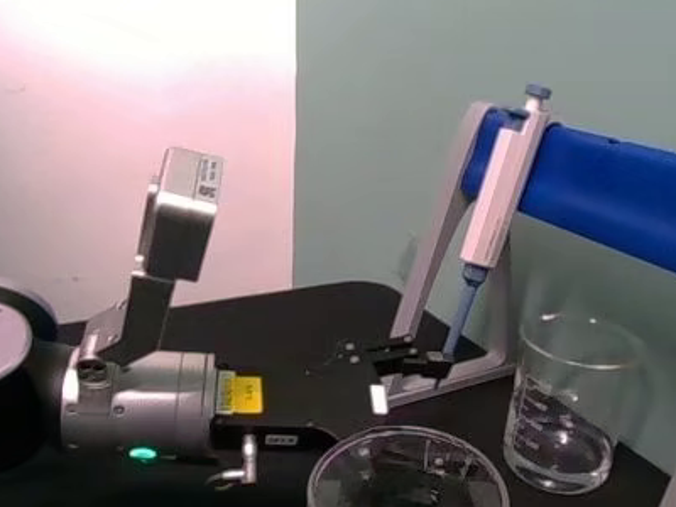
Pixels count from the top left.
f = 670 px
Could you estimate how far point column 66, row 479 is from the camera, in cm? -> Around 48.9cm
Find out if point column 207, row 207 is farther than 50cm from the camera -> Nope
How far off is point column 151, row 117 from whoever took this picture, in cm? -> Around 99.6cm
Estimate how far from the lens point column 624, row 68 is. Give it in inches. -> Around 21.0in
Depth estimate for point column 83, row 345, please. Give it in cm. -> Around 33.5cm
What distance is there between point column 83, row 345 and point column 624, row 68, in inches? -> Around 17.9in
